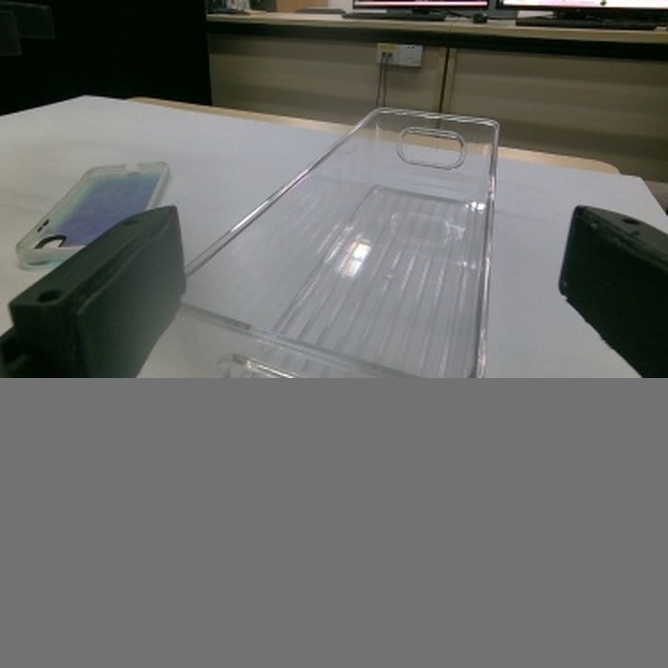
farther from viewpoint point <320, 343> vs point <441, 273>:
point <441, 273>
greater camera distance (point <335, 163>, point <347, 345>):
point <335, 163>
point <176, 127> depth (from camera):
50.8 cm
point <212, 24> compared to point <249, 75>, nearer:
point <212, 24>
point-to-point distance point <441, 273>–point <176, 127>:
40.0 cm
